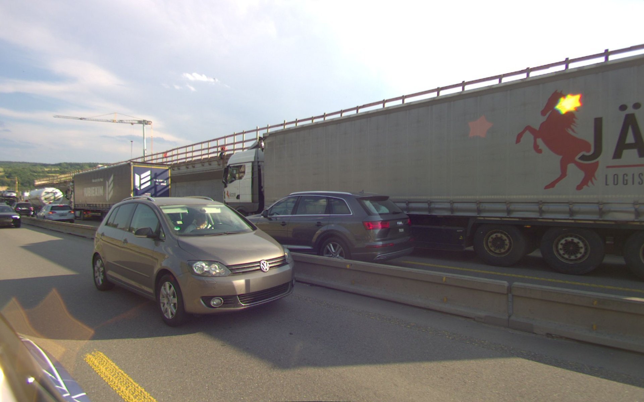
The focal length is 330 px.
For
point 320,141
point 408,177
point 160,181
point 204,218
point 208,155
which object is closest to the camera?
point 204,218

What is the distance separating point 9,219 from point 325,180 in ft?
74.3

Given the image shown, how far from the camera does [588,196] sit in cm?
642

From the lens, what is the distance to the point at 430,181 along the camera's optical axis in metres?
8.33

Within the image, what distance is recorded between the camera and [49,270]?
7.41 m

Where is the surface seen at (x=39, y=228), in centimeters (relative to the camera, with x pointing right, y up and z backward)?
(-1750, -174, -2111)

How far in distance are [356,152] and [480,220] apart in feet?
12.3

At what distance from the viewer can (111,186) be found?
2378cm

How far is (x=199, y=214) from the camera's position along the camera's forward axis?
6.24 m

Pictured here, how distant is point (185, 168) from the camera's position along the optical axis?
29.7 m

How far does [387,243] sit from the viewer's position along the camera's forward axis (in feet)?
19.7

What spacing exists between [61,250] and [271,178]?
23.7ft

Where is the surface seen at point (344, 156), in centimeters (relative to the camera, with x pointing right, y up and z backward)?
(83, 126, -1013)

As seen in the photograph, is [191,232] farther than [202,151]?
No

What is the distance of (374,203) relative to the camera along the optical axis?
6.36 m

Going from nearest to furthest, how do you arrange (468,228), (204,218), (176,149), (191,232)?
(191,232) → (204,218) → (468,228) → (176,149)

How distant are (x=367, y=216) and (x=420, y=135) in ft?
11.1

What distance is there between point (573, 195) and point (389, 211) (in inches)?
147

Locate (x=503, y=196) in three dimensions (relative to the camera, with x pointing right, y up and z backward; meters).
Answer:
(4.10, 0.06, -7.34)

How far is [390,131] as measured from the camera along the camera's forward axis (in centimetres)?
913

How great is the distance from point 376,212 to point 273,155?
6770 mm

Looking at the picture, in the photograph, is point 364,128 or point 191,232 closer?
point 191,232

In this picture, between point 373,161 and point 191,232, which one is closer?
point 191,232
